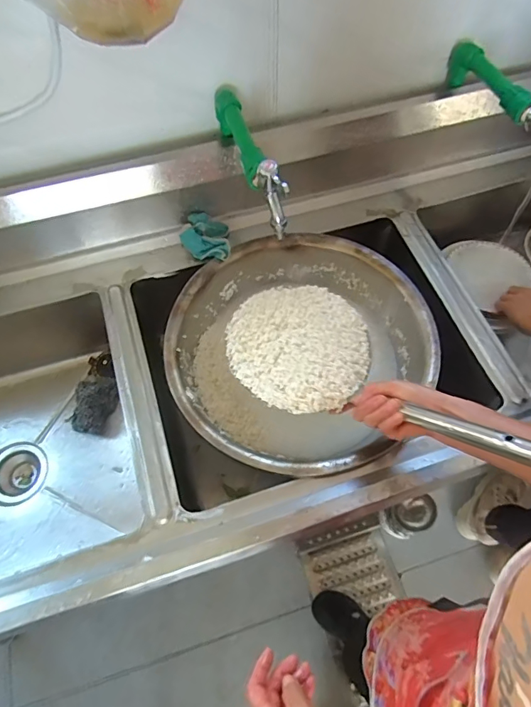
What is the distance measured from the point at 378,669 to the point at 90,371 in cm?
70.6

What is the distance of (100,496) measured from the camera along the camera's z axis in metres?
0.786

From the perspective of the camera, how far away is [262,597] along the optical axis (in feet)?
3.949

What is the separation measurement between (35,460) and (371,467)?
0.599 metres

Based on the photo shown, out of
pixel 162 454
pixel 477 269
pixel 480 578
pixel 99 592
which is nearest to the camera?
pixel 99 592

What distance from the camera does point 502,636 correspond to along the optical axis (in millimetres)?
272

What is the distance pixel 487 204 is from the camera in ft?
3.034

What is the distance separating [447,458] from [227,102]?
1.937ft

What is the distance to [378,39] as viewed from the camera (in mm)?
701

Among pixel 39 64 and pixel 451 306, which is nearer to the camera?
pixel 39 64

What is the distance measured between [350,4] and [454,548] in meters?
1.240

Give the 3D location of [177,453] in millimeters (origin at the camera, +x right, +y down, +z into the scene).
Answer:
(-157, 179, 809)

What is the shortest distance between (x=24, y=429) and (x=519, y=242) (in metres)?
1.121

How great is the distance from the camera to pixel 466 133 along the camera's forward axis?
0.827m

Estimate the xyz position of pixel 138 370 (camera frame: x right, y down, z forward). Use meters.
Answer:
(-0.193, 0.025, 0.686)

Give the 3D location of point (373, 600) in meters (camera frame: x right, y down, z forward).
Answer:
(0.283, 0.649, 1.188)

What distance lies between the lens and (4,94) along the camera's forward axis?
0.603m

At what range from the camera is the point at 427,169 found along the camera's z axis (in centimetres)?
87.1

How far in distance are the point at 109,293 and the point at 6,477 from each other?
388mm

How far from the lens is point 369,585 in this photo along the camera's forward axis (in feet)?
3.965

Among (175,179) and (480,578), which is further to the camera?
(480,578)

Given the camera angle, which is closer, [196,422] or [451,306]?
[196,422]

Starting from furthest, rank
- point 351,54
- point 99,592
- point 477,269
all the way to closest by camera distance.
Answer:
point 477,269 > point 351,54 > point 99,592
